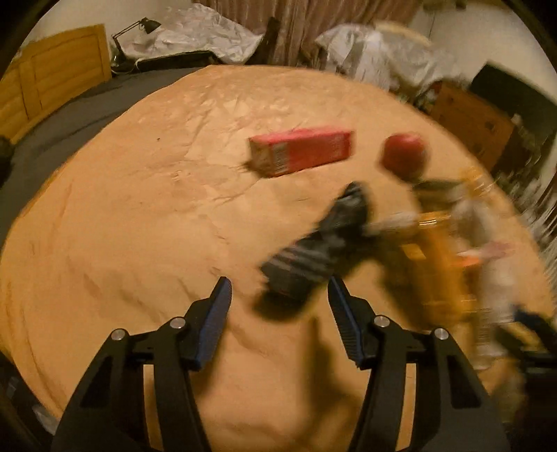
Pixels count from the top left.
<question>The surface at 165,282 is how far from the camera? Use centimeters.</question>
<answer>about 13.0 cm</answer>
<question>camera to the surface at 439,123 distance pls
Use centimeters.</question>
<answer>about 112.5 cm</answer>
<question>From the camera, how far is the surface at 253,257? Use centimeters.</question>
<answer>about 15.4 cm</answer>
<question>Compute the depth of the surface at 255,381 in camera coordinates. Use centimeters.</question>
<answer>about 10.0 cm</answer>
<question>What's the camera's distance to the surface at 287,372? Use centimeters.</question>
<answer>about 10.6 cm</answer>
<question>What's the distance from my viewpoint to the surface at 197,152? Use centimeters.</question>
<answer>about 24.3 cm</answer>
